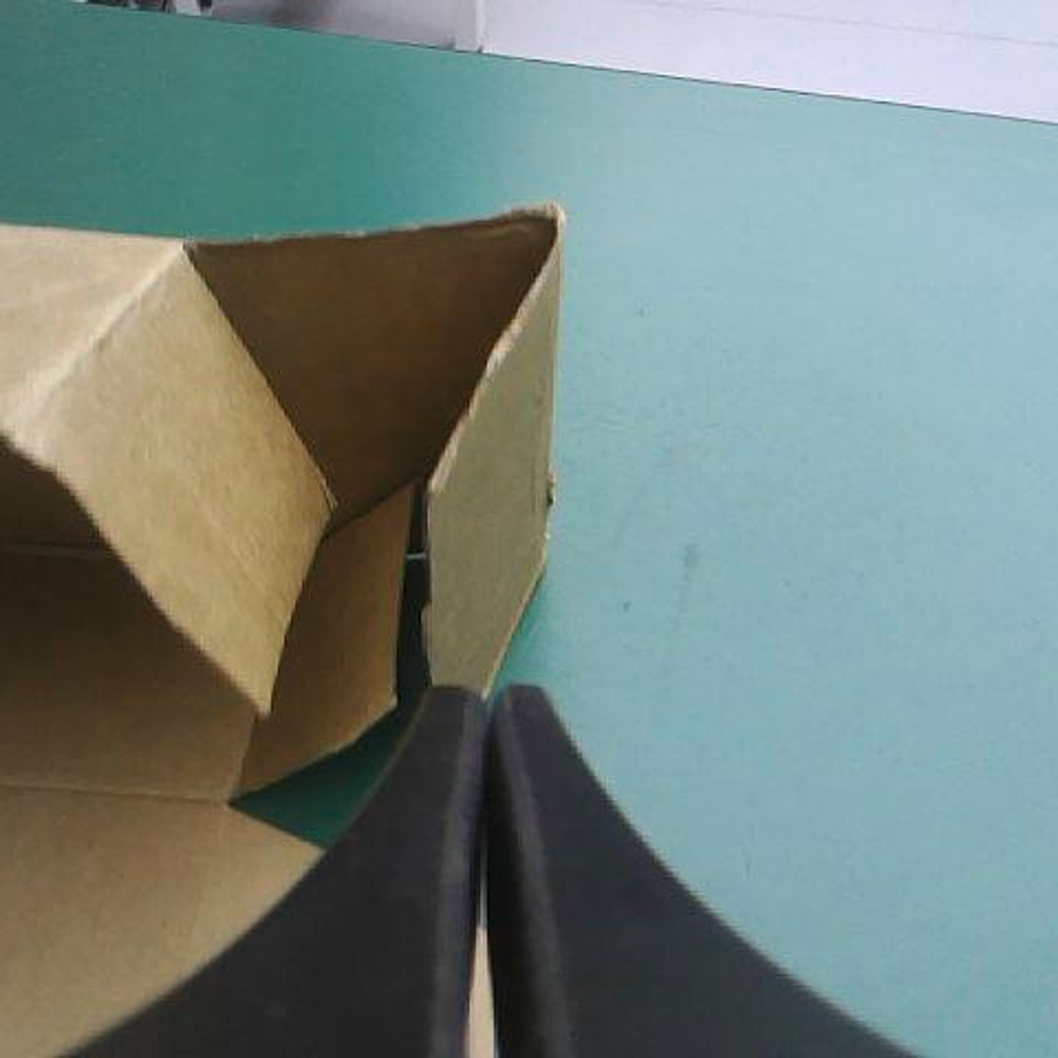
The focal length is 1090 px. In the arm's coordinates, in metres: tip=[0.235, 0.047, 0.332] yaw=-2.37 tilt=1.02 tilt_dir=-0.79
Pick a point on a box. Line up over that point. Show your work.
Box: pixel (42, 523)
Spot straight below the gripper: below the image
Error right in the image: about -0.162 m
Error up in the image: about 0.184 m
Image right, in the arm's axes = (cos(yaw), sin(yaw)) = (cos(-2.37), sin(-2.37)) = (-0.717, -0.697)
Image up, in the arm's axes = (-sin(yaw), cos(yaw)) = (0.697, -0.717)
Move = error right * image right + error up * image up = -0.162 * (-0.717, -0.697) + 0.184 * (0.697, -0.717) = (0.244, -0.019) m
Target = tip + move = (0.235, 0.047) + (0.244, -0.019) = (0.479, 0.028) m
Distance to move = sqrt(0.244^2 + (-0.019)^2) = 0.245 m
Already lined up (within 0.02 m)? 0.245 >= 0.02, so no
